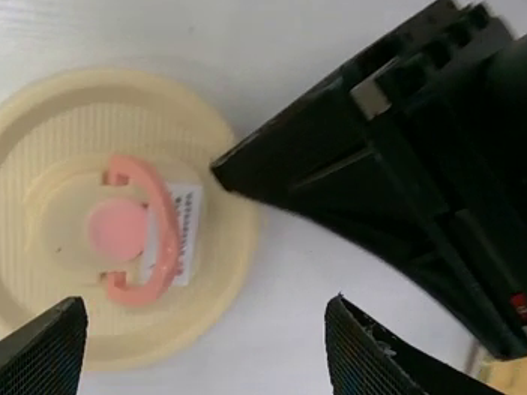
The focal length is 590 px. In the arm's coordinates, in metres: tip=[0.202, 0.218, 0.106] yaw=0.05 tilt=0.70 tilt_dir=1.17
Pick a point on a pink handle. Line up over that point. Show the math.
Pink handle: at (128, 170)
Where the gripper would land: (130, 234)
Offset right in the picture ≈ -0.001 m
Offset up in the picture ≈ 0.024 m
Picture right, in the arm's axes = (cos(yaw), sin(yaw)) = (cos(0.05), sin(0.05)) = (0.999, 0.050)
Picture up, in the arm's axes = (-sin(yaw), cos(yaw)) = (-0.050, 0.999)
Move = offset right × picture right + offset up × picture up = -0.001 × (0.999, 0.050) + 0.024 × (-0.050, 0.999) = (-0.002, 0.024) m
Goal = tip + move = (0.202, 0.218) + (-0.002, 0.024) = (0.200, 0.242) m
Length of the move = √((-0.002)² + 0.024²) = 0.024 m
Lined up to begin with (within 0.02 m)? 0.024 ≥ 0.02, so no
